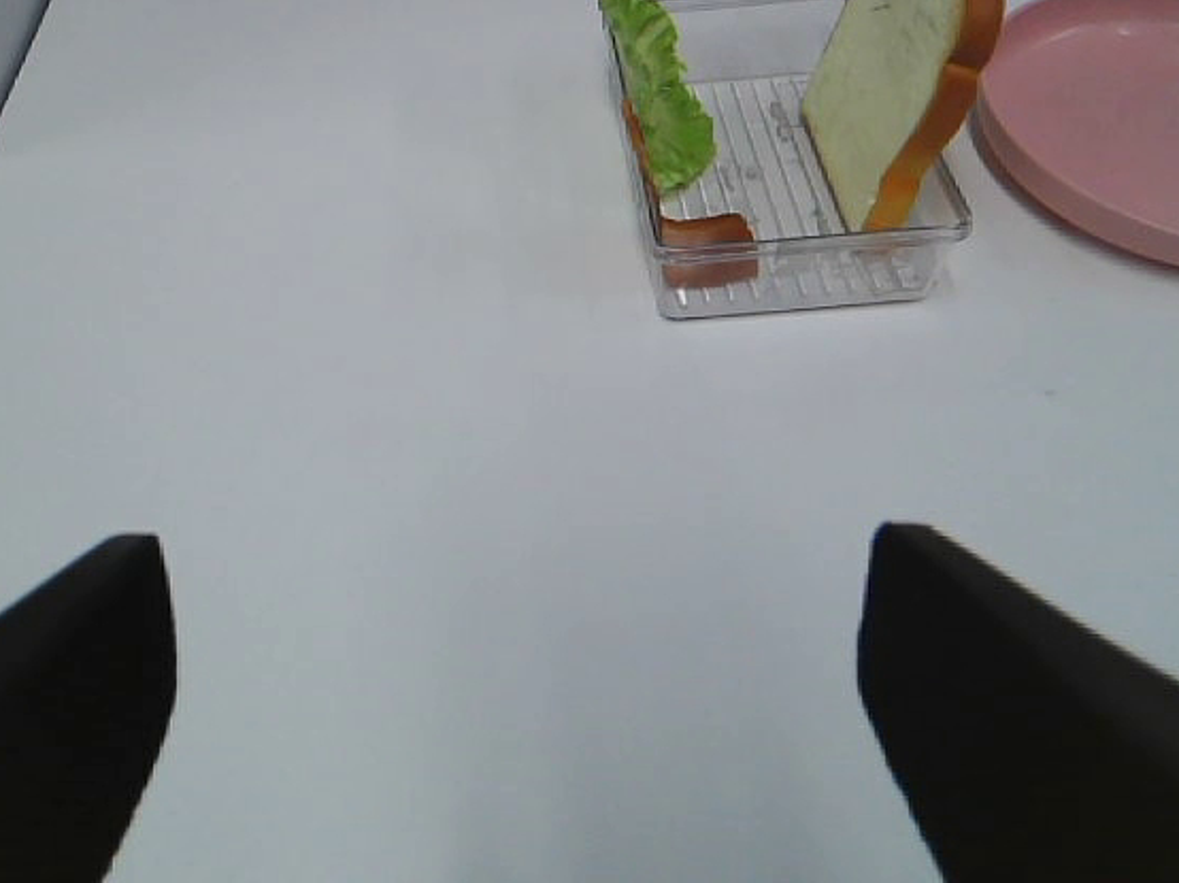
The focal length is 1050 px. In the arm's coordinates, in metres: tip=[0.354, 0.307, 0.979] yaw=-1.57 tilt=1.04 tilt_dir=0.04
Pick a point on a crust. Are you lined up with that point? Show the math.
Crust: at (982, 11)
Going straight down, the gripper lands: below the picture
Gap right in the picture: about 0.177 m
Gap up in the picture: about 0.302 m
Picture right, in the arm's axes = (cos(yaw), sin(yaw)) = (cos(-1.57), sin(-1.57)) = (0.001, -1.000)
Picture up, in the arm's axes = (-sin(yaw), cos(yaw)) = (1.000, 0.001)
Move = gap right * picture right + gap up * picture up = 0.177 * (0.001, -1.000) + 0.302 * (1.000, 0.001) = (0.302, -0.177) m
Goal = tip + move = (0.354, 0.307) + (0.302, -0.177) = (0.656, 0.130) m
Distance to move = sqrt(0.302^2 + (-0.177)^2) = 0.350 m
Lined up (within 0.02 m)? 0.350 >= 0.02, so no
